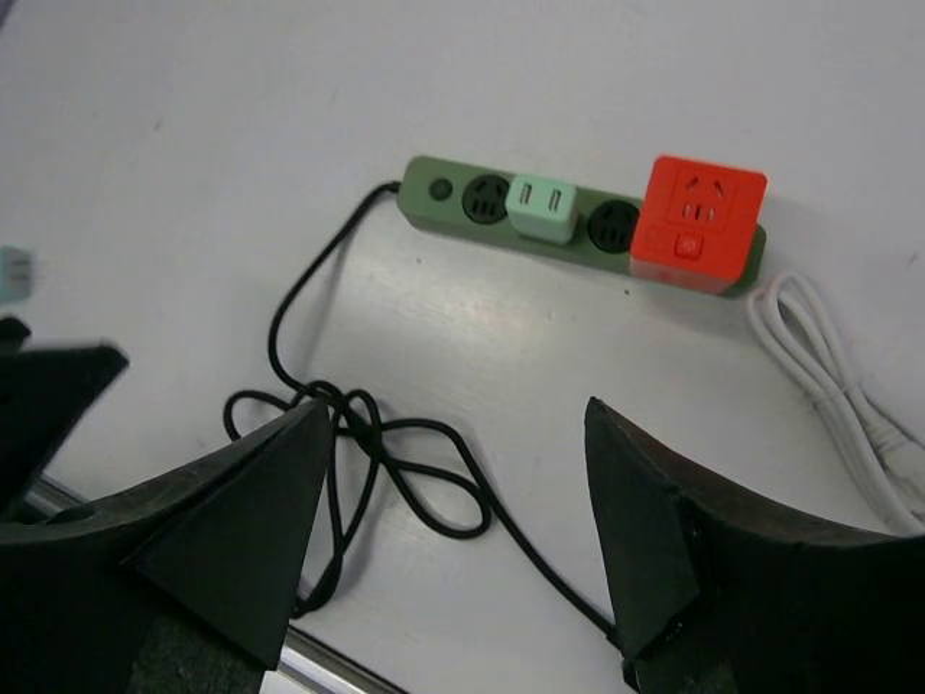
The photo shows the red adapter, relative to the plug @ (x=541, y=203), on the right.
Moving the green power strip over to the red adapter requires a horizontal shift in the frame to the right.
